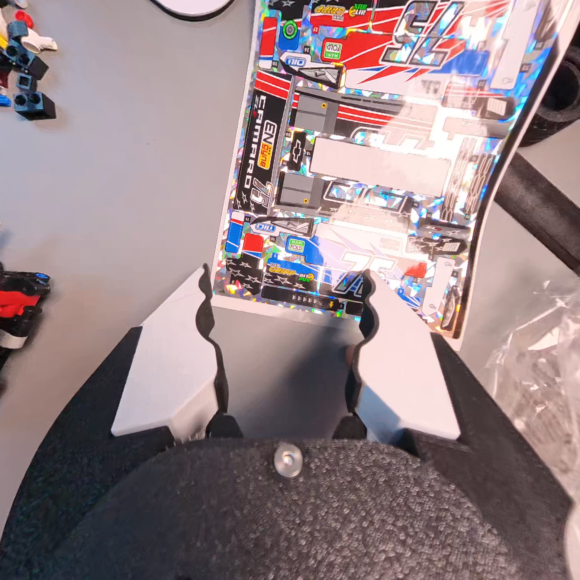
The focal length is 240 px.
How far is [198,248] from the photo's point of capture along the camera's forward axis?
0.150 metres

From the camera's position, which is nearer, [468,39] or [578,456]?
[578,456]

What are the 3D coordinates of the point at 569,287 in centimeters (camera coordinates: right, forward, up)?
(14.9, 13.0, 0.1)

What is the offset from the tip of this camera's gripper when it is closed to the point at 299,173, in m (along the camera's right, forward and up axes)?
(0.006, -0.003, 0.057)

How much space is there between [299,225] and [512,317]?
0.480 ft

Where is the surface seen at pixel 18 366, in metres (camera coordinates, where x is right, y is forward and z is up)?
(-0.166, 0.149, -0.047)

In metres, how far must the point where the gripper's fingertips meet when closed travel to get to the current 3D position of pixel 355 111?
0.100

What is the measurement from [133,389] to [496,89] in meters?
0.215

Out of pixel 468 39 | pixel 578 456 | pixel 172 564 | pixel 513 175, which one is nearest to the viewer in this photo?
pixel 172 564

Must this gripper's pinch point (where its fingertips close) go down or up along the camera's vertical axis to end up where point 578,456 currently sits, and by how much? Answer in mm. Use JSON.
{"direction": "down", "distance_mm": 86}

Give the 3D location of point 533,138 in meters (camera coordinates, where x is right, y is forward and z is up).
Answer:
(0.144, 0.144, 0.090)

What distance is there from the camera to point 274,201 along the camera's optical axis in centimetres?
15.0

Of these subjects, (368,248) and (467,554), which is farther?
(368,248)

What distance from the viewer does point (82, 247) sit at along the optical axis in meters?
0.148

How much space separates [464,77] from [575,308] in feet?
0.442

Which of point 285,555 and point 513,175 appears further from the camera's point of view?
point 513,175

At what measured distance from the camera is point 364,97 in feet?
0.469

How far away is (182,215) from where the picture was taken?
14.9 cm

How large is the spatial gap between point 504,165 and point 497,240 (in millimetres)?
43

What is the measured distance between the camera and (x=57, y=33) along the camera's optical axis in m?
0.145

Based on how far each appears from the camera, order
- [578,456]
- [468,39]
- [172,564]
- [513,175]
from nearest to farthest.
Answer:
[172,564], [578,456], [468,39], [513,175]

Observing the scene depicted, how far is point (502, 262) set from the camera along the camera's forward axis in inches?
6.02

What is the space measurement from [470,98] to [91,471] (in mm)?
218

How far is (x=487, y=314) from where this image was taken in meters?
0.153

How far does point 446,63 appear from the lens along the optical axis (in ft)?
0.433

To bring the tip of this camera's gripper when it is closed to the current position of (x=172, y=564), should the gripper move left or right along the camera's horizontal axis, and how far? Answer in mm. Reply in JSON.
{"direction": "left", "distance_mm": 18}
